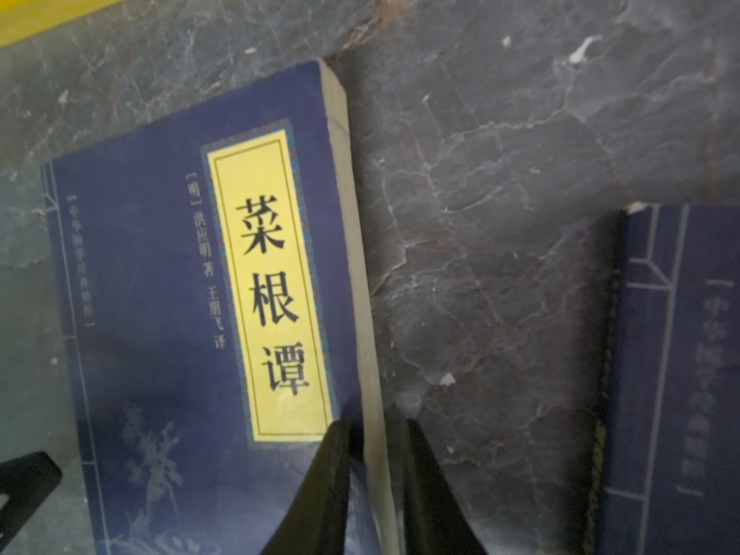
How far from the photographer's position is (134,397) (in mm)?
123

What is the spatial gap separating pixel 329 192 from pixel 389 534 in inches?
3.97

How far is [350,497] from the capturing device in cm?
9.6

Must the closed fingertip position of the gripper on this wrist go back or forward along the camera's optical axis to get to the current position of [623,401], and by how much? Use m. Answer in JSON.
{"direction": "back", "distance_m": 0.019}

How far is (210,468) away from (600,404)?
12.7cm

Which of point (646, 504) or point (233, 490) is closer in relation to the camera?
point (646, 504)

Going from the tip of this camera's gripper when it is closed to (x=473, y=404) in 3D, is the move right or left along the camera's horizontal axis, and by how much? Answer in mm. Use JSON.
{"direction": "right", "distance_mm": 31}

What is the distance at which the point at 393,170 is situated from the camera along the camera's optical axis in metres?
0.10

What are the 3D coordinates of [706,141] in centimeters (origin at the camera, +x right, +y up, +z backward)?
(8.4, 3.2, -7.4)

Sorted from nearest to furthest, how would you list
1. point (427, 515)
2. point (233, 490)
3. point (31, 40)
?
point (427, 515) < point (233, 490) < point (31, 40)

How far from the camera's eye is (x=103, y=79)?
12.9 cm

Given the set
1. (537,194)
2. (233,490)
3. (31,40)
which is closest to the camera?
(537,194)

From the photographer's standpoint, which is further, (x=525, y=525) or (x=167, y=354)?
(x=167, y=354)

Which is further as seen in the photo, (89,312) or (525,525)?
(89,312)

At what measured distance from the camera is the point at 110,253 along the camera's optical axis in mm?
120

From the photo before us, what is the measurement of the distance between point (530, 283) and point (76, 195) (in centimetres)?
16.8

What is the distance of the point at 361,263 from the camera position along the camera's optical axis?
0.10 m

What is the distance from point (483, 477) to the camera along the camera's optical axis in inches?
3.79

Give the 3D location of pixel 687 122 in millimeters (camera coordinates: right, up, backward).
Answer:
(80, 36, -74)

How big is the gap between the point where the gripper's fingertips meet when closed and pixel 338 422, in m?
0.01

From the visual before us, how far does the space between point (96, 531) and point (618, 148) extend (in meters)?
0.23

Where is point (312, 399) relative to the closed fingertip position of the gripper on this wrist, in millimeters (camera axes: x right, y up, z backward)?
(-19, 11, -4)

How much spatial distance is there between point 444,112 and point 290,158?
0.05 m

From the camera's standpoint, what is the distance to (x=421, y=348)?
0.10 metres

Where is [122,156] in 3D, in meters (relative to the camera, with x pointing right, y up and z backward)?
(-0.090, 0.042, -0.114)

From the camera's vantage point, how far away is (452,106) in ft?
0.30

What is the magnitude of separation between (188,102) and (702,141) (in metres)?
0.16
